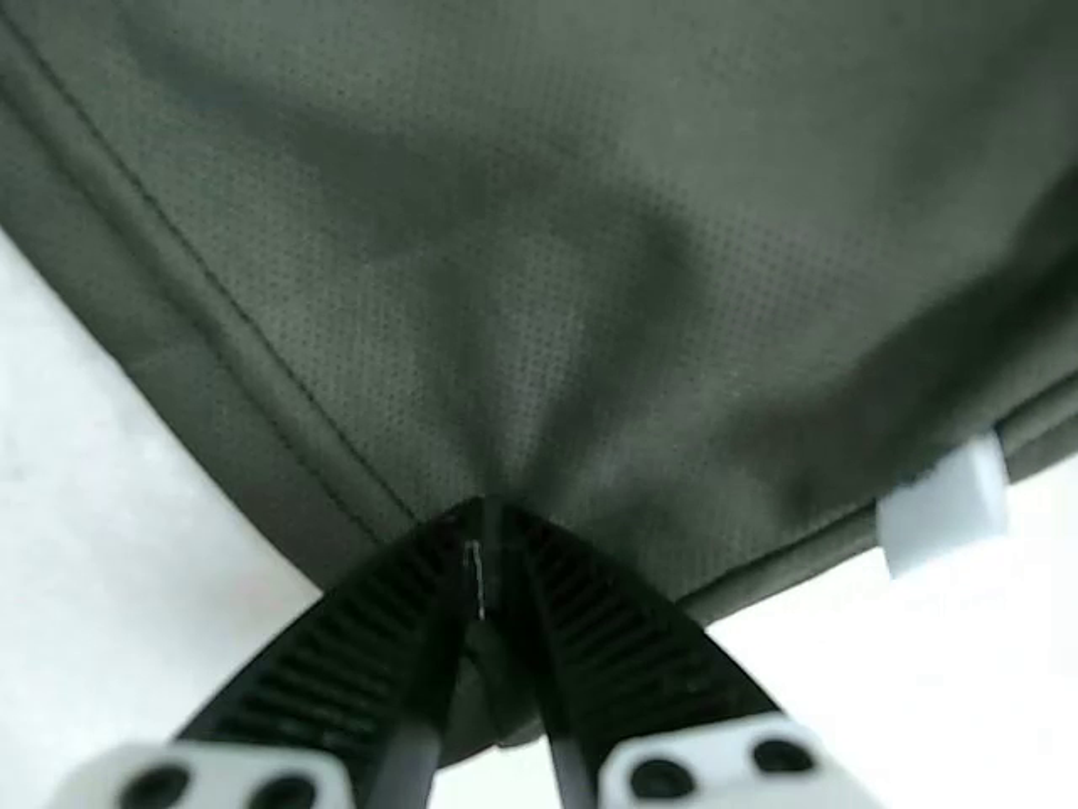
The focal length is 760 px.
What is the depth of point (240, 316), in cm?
11.8
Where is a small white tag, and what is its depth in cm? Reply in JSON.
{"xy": [952, 506], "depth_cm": 11.6}
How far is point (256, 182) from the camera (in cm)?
11.3
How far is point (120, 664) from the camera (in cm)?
14.2
